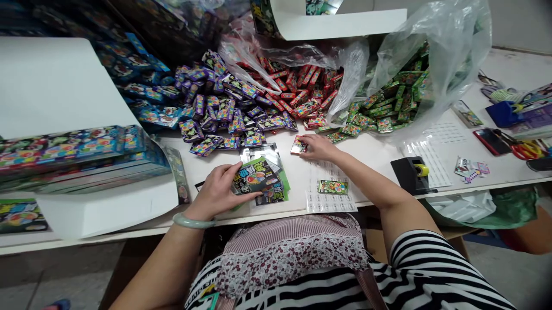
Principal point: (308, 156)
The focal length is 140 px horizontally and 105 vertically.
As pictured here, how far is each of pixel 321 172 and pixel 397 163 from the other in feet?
0.846

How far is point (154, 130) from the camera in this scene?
1.302 ft

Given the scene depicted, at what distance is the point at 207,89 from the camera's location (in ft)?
1.298

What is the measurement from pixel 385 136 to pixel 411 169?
7.05 inches

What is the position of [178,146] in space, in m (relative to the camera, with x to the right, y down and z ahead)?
(-0.372, -0.039, 0.398)

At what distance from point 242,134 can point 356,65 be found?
1.248 feet

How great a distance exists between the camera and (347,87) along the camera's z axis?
1.117 ft

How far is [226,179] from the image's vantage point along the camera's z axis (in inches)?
10.78

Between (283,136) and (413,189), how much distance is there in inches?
17.82

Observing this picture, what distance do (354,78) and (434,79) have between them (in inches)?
9.19

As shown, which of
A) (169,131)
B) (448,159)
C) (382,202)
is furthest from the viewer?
(448,159)

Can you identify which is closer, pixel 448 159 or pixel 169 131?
pixel 169 131

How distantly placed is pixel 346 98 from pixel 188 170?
0.485 metres

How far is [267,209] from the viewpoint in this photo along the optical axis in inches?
14.10

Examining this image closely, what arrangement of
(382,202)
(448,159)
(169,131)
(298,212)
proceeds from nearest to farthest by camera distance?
1. (382,202)
2. (298,212)
3. (169,131)
4. (448,159)

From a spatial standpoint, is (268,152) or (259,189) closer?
(259,189)

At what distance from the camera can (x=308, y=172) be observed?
415 mm

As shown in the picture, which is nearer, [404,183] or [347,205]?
[347,205]

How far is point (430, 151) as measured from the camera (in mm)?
515

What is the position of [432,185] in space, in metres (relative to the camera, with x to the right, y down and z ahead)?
(0.410, 0.126, 0.459)

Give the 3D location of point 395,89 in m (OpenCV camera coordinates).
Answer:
(0.283, -0.288, 0.451)

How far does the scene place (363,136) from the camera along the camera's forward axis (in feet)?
1.660

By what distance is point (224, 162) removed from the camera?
15.62 inches
